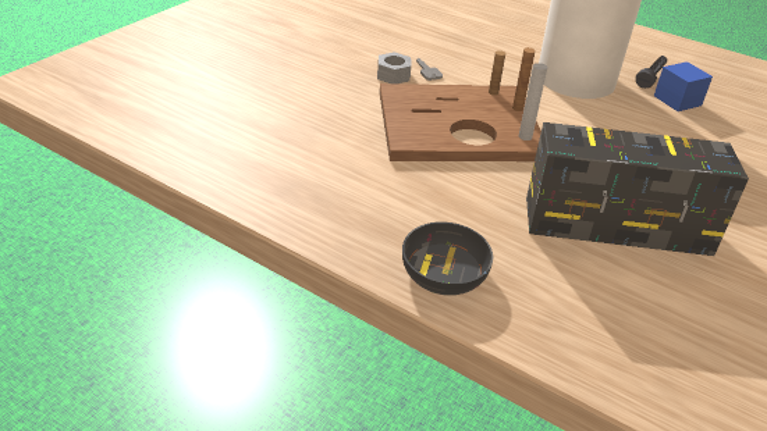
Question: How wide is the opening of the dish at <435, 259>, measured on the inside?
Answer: 2.3 inches.

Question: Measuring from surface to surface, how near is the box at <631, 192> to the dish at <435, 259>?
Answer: 1.9 inches.

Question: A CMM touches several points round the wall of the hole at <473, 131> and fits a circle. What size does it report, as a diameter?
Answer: 1.6 inches.

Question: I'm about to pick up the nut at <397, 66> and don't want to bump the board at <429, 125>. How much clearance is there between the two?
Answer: 0.6 inches.

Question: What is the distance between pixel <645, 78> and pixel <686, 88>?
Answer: 2.0 inches.

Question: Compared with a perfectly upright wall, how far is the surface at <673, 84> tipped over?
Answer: 1 deg.

